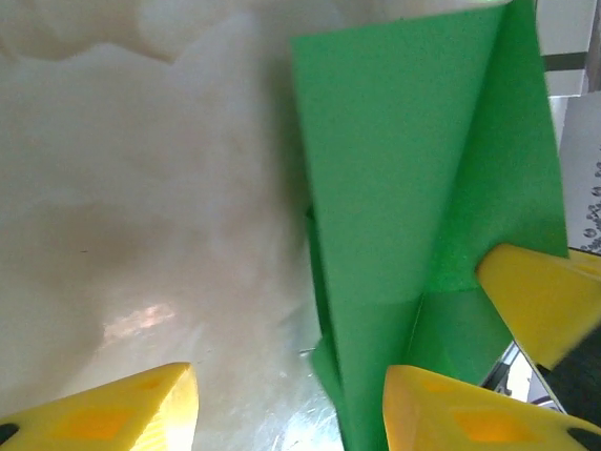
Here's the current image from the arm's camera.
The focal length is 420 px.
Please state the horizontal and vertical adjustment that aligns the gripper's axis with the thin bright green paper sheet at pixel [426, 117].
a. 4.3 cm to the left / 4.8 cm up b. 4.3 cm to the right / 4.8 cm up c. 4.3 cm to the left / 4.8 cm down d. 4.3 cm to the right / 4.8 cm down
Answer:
b
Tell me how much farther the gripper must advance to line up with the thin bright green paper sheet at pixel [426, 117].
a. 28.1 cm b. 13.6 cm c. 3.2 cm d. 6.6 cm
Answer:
d
